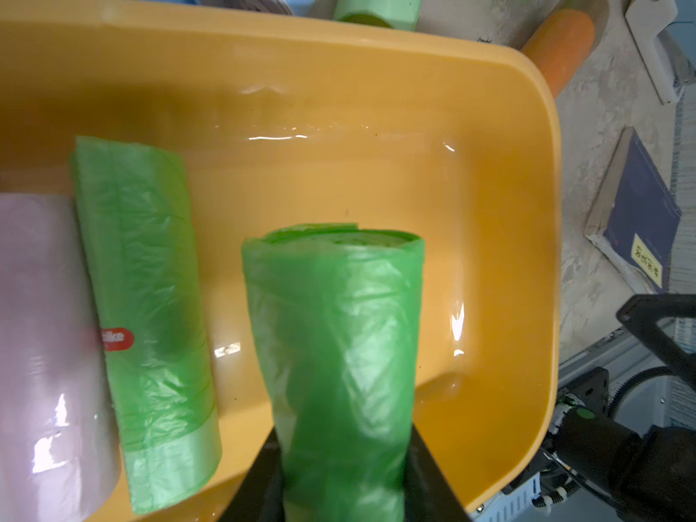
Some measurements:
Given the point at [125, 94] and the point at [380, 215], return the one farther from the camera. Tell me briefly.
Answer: Farther: the point at [380, 215]
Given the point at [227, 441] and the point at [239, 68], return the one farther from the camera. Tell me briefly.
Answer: Farther: the point at [227, 441]
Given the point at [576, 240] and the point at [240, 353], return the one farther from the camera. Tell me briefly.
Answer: Farther: the point at [576, 240]
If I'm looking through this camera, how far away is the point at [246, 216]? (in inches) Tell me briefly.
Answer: About 6.7 inches from the camera.
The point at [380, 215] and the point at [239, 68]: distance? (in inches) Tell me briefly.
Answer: Estimated: 4.8 inches.
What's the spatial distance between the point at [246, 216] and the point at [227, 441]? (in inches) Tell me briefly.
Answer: ~5.2 inches
